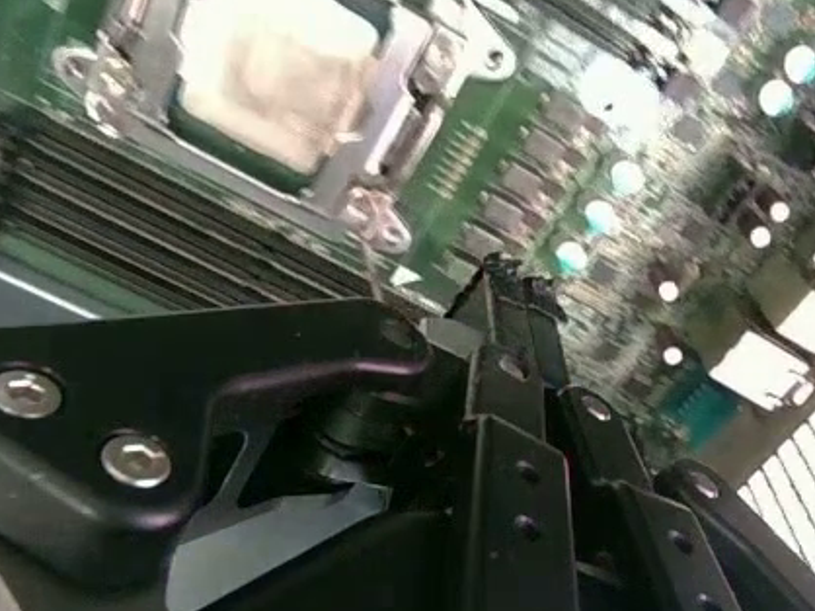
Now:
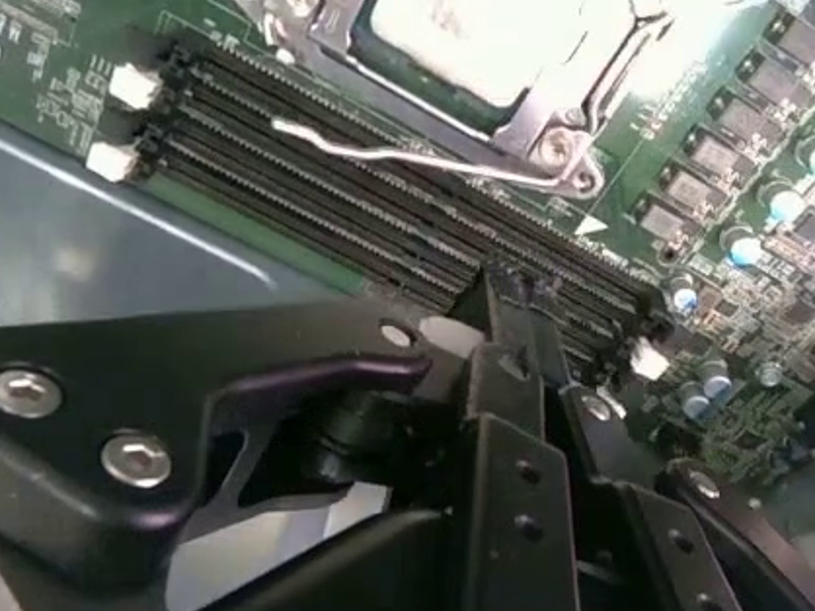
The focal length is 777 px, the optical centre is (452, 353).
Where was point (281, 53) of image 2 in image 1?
[106, 127]
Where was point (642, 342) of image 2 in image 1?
hidden
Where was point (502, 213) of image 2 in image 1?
[322, 266]
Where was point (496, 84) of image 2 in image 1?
[298, 153]
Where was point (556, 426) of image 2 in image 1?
on the gripper
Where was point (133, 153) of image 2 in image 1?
out of view
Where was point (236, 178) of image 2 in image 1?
[79, 237]
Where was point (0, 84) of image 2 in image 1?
out of view
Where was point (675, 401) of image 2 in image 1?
hidden
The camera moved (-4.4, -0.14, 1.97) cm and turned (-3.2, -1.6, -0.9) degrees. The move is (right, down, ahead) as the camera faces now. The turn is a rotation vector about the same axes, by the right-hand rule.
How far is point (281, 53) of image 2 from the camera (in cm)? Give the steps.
In image 1: (106, 127)
Lens distortion: small
Without the rotation = (106, 127) rotated by (3.2, 1.6, 0.9) degrees = (130, 77)
Disparity in x = 130 − 281 = -151 px
Pixels from centre = 130 − 452 = -322 px
Depth = (focal length × move right − pixels from centre × move ahead) ÷ disparity = (777 × (-4.4) − (-322) × 1.97) ÷ (-151) = (-3418.8 − (-634.34)) ÷ (-151) = -2784.46 ÷ (-151) = 18.4 cm
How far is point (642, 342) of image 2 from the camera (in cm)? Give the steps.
In image 1: hidden, so can't triangulate
Depth ≈ 21.0 cm
